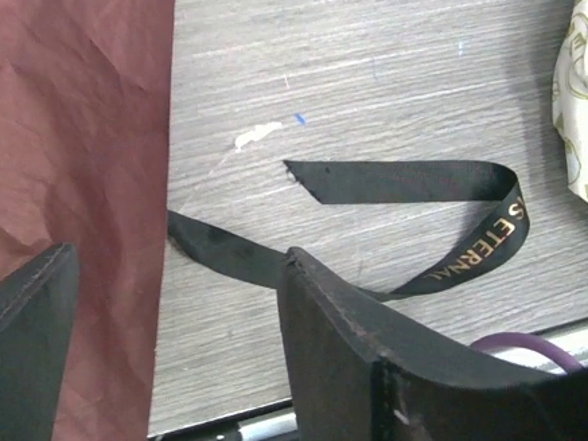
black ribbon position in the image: <427, 182>
